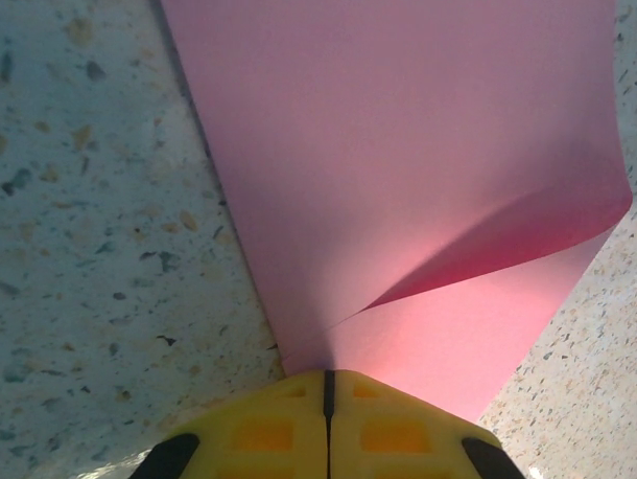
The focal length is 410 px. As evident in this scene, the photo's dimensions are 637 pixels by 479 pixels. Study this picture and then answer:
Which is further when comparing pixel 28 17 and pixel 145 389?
pixel 145 389

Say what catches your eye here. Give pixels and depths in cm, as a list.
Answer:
- paper [408, 147]: 7.9 cm

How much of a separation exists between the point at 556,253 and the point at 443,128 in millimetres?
63

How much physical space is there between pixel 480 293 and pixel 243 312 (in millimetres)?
65

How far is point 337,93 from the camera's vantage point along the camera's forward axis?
6.8 cm

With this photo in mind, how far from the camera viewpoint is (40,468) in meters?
0.070

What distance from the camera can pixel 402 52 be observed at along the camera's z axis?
71 millimetres

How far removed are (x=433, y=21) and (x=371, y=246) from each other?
43 millimetres

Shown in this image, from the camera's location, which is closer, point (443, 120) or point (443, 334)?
point (443, 120)

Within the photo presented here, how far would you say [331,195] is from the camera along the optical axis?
75mm

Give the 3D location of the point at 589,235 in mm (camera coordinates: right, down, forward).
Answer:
(83, -1, 122)

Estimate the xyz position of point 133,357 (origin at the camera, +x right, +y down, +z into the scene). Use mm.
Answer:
(-32, 20, 70)

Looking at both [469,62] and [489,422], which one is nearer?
[469,62]

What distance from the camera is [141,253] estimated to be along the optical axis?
0.064m

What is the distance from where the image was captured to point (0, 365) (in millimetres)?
61

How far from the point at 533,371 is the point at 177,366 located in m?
0.122

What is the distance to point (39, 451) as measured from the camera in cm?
6.9

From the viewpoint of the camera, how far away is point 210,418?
0.067 metres
